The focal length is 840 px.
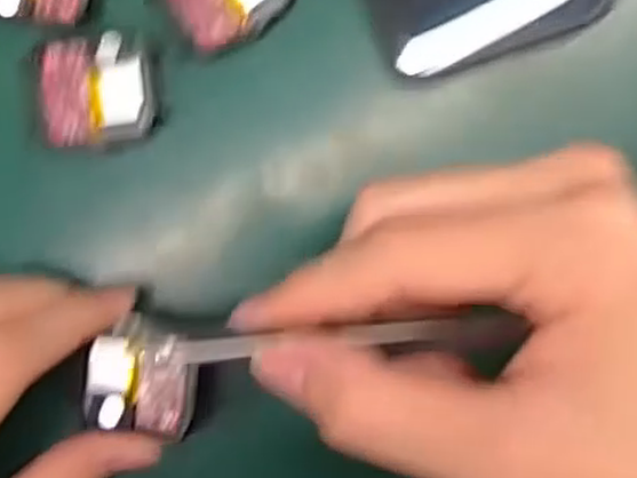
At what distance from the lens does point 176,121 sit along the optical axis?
30.3 centimetres

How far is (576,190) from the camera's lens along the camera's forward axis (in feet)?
0.640

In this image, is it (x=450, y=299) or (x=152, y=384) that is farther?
(x=152, y=384)

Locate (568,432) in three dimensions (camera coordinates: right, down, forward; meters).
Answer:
(0.057, 0.044, 0.198)

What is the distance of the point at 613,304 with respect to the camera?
194 millimetres

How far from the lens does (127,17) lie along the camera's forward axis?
11.22 inches

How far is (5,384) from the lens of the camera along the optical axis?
23.4 centimetres

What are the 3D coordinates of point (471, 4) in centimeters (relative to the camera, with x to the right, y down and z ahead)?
(5.3, -8.2, 29.9)

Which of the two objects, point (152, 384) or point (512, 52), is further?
point (512, 52)

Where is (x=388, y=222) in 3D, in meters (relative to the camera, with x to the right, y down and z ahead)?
(0.016, -0.004, 0.202)

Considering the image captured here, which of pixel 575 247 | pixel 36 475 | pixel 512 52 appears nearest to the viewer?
pixel 575 247

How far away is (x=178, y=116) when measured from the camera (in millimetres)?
301

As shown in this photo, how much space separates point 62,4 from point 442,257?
168 millimetres

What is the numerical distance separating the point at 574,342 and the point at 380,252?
4.8 cm

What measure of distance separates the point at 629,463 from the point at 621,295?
0.130 feet

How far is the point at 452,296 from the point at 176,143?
0.471 ft

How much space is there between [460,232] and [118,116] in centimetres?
14.3

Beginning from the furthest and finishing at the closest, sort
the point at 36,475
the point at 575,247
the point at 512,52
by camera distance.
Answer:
the point at 512,52 → the point at 36,475 → the point at 575,247

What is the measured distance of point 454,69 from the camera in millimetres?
307

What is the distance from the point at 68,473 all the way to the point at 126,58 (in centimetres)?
13.9

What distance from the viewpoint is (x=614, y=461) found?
199 mm

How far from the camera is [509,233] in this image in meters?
0.193

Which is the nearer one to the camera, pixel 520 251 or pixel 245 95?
pixel 520 251
